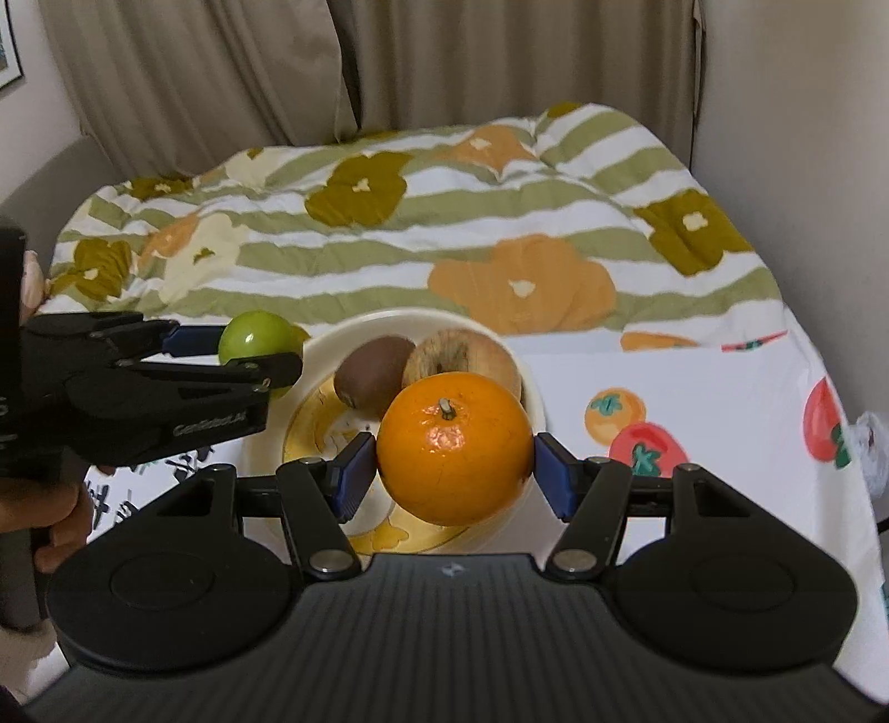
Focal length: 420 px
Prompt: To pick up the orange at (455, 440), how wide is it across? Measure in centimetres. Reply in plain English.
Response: A grasp on the orange at (455, 440) requires a jaw opening of about 5.0cm.

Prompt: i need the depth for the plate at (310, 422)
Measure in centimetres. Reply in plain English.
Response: From the viewpoint of this photo, the plate at (310, 422) is 29.0cm away.

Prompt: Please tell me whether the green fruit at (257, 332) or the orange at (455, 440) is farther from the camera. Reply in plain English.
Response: Checking the green fruit at (257, 332) against the orange at (455, 440), the farther from the camera turns out to be the green fruit.

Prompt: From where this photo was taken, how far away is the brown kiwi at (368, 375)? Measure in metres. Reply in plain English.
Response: The brown kiwi at (368, 375) has a depth from the camera of 0.274m.

